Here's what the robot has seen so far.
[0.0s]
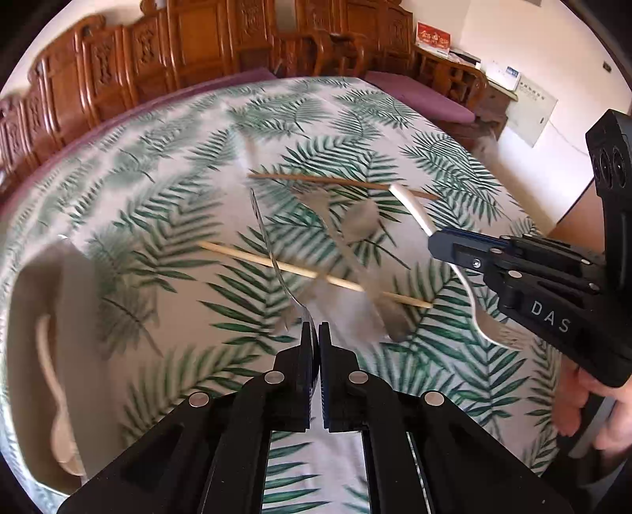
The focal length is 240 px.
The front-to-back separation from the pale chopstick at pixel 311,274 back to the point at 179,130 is 11.7 cm.
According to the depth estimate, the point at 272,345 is 15.4 cm from the camera.
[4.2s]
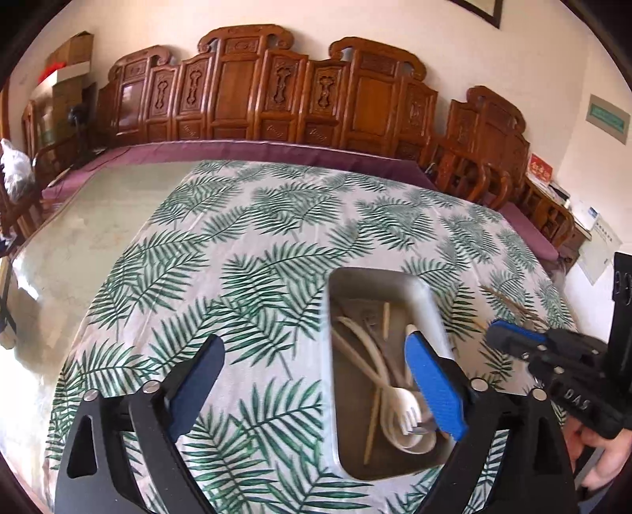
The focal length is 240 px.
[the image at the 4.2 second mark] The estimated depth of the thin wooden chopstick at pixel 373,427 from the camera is 18.8 cm.
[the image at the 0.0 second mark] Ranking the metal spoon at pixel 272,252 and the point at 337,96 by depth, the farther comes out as the point at 337,96.
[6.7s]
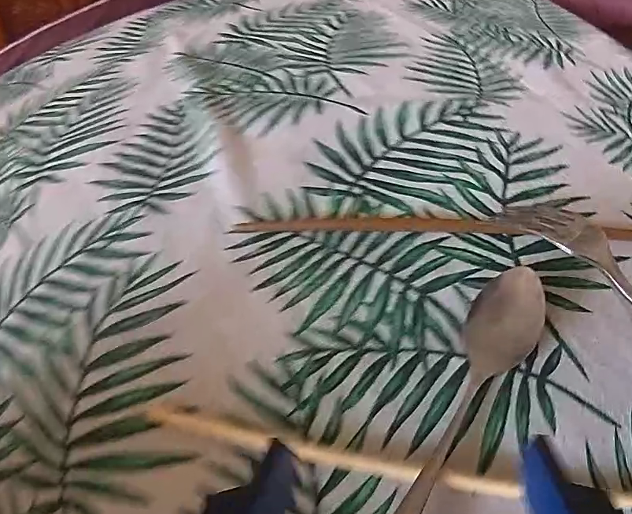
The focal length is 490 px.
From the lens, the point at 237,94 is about 30.6 cm away.
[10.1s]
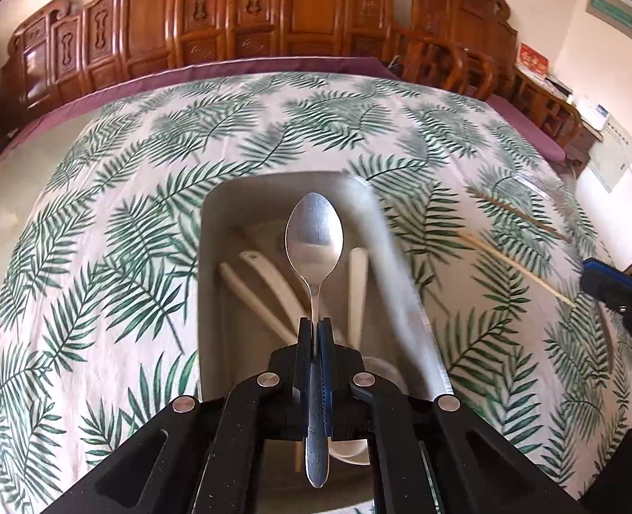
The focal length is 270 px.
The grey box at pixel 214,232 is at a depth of 18.5 cm.
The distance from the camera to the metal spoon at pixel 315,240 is 13.9 cm.
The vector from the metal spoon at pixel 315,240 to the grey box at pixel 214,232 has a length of 8.6 cm.
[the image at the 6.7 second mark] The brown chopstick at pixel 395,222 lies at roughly 21.7 cm from the camera.
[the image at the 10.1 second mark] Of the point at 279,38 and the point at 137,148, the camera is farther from the point at 279,38.
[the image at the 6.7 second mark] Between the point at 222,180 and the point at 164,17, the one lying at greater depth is the point at 164,17.
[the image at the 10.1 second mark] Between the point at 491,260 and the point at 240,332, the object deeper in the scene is the point at 491,260.
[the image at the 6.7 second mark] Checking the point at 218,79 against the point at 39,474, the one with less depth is the point at 39,474.
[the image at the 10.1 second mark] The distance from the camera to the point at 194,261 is 20.7 cm.
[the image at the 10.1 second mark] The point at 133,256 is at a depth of 20.3 cm.
